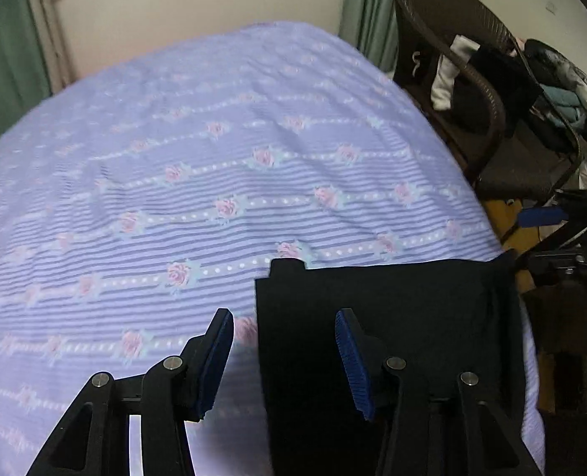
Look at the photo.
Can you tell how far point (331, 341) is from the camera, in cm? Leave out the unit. 15
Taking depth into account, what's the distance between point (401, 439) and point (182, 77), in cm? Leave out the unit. 44
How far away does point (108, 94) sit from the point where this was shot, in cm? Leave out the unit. 30
